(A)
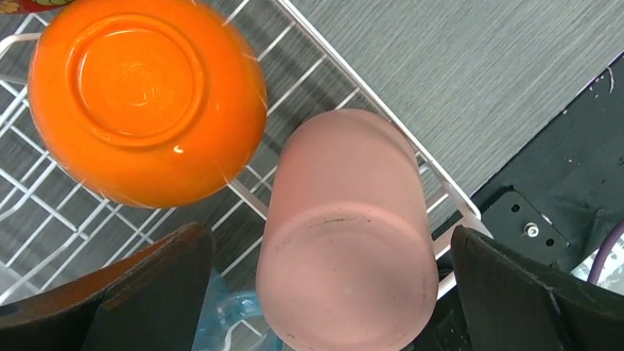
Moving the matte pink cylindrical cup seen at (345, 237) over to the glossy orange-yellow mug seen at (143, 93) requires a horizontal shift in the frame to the left.
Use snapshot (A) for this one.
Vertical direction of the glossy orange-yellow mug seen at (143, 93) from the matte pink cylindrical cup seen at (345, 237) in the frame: up
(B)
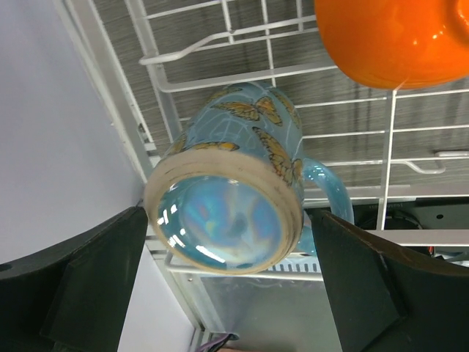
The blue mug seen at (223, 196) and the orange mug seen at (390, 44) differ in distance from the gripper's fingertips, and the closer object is the blue mug.
